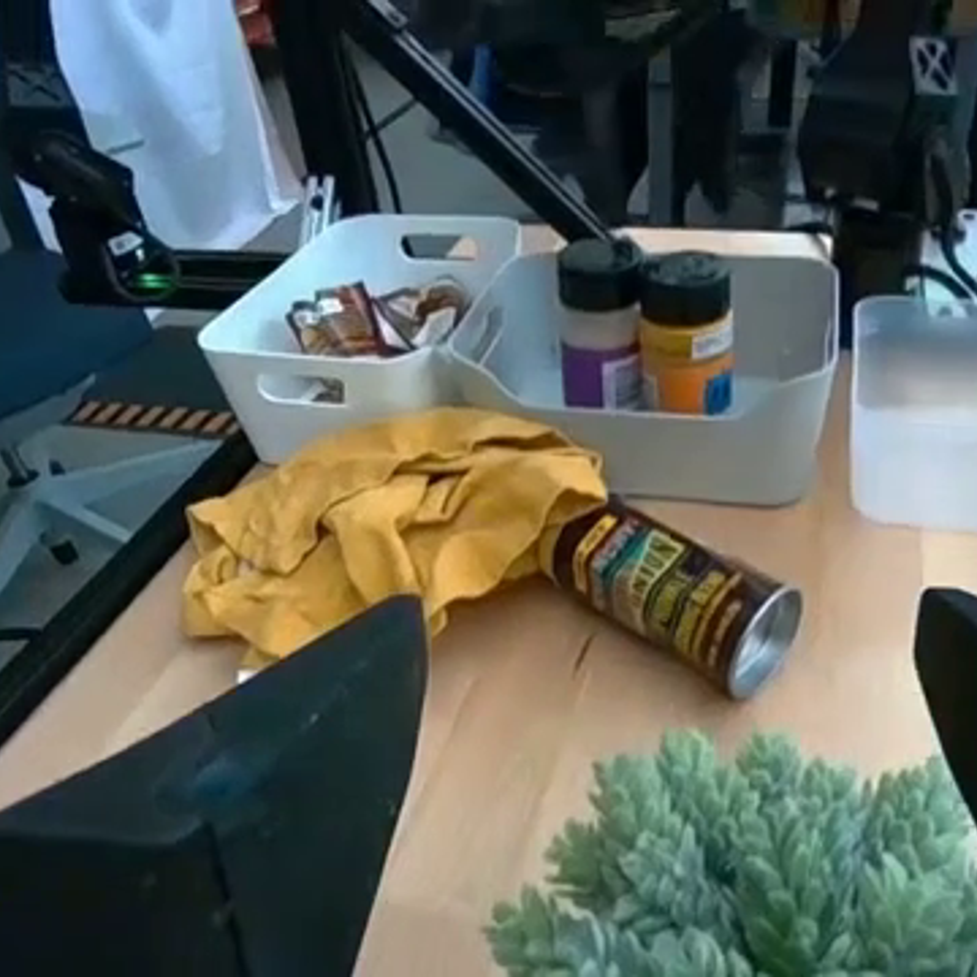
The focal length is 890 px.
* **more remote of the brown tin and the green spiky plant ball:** the brown tin
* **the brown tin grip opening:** 1.8in
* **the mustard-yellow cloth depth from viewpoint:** 14.8in
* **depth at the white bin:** 16.9in
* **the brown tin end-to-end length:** 4.3in
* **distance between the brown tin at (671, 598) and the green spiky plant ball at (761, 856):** 7.8in
